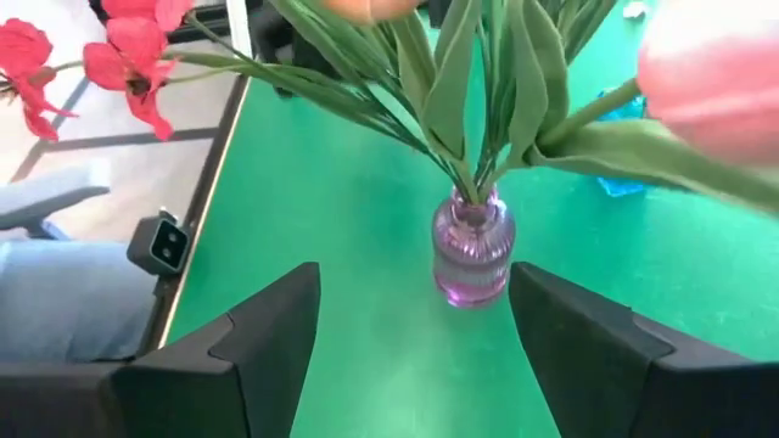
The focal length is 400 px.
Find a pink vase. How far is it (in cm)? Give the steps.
Pixel: (472, 248)
Edges: (433, 248), (511, 248)
Span in the image = 511 - 433 = 78 px
Physical span ≈ 5.5 cm
Depth = focal length · physical span / span in the image = 400 · 5.5 / 78 = 28.2 cm
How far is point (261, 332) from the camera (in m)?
0.066
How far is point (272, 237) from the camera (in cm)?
41.7
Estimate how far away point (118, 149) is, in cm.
181.2
